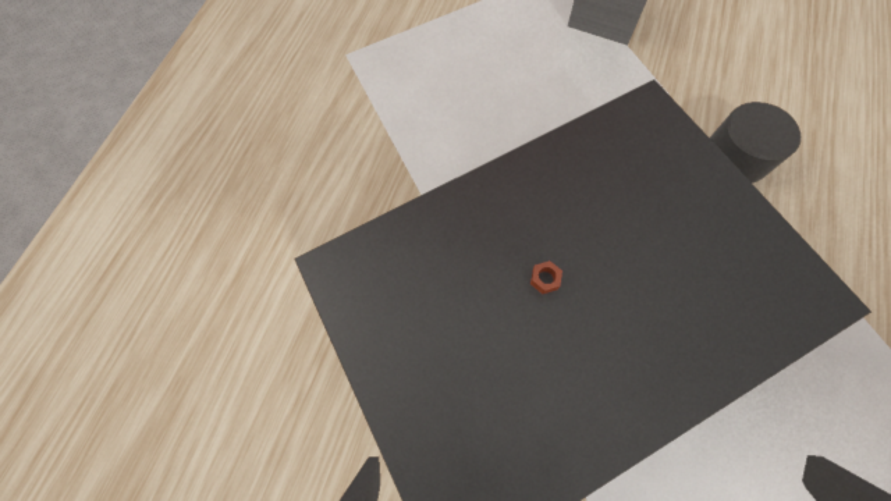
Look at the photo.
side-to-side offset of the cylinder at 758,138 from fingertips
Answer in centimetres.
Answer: right 15.7 cm
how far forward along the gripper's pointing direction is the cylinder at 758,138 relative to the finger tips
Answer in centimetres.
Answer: 19.9 cm
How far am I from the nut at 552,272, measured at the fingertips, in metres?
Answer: 0.114 m
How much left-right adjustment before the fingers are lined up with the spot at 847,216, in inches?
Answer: right 8.9 in
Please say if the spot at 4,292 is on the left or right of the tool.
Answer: left
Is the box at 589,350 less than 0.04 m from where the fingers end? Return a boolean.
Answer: false
